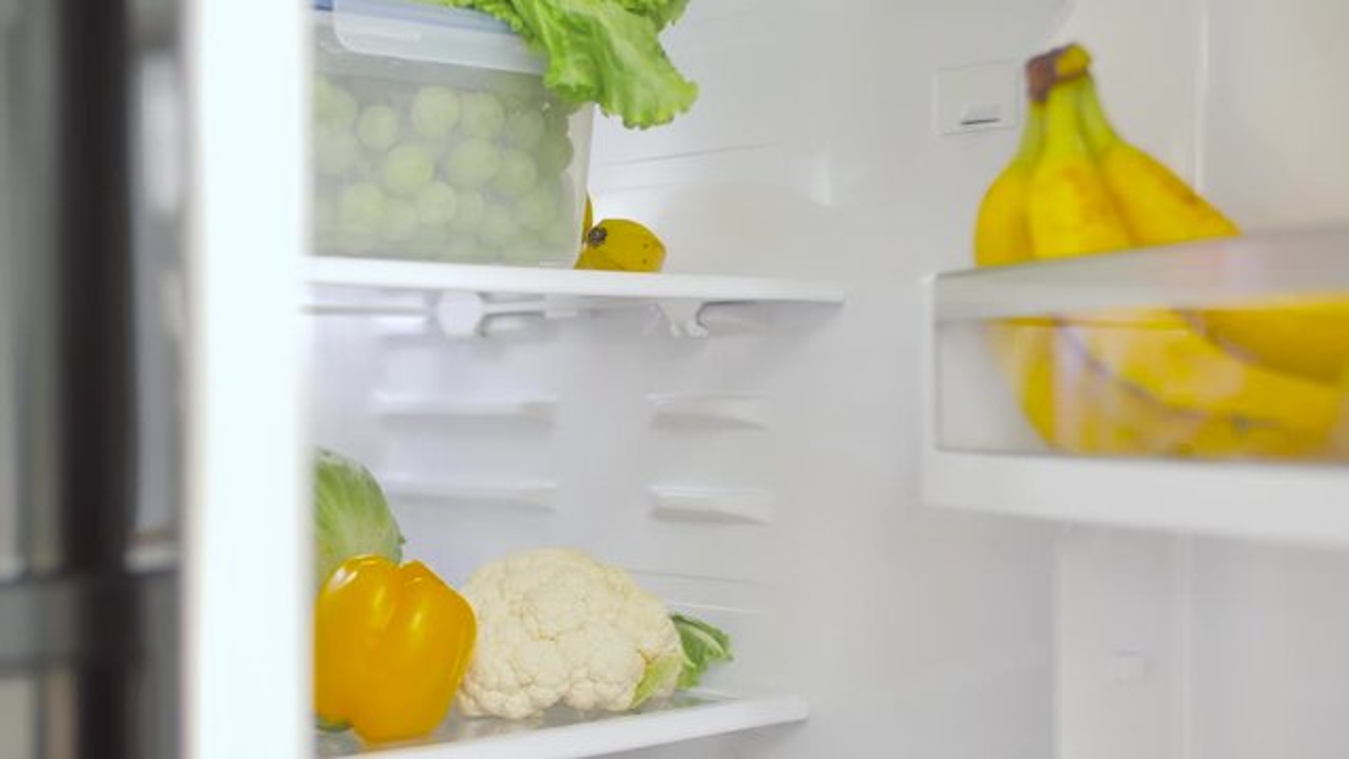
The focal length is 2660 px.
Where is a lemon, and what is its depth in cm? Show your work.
Location: (622, 247)
Edges: (582, 247), (665, 249)
Apparent size = √((665 − 582)² + (249 − 247)²) = 83 px
Real size ≈ 4.8 cm
Depth = focal length × real size / apparent size = 2660 × 4.8 / 83 = 153.8 cm
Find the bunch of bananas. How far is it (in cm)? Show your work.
Location: (1135, 344)
Edges: (1029, 66), (1261, 454)
Apparent size = √((1261 − 1029)² + (454 − 66)²) = 452 px
Real size ≈ 19.8 cm
Depth = focal length × real size / apparent size = 2660 × 19.8 / 452 = 116.5 cm
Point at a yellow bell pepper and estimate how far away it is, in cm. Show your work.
Location: (388, 648)
Edges: (382, 738), (395, 566)
Apparent size = √((395 − 382)² + (738 − 566)²) = 172 px
Real size ≈ 8.9 cm
Depth = focal length × real size / apparent size = 2660 × 8.9 / 172 = 137.6 cm
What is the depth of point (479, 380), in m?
1.797
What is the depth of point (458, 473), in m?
1.814
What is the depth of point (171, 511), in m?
0.937
